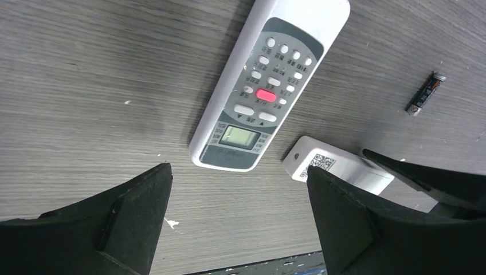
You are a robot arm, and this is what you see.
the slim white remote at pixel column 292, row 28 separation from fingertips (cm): 8.5
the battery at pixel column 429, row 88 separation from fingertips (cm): 20.3
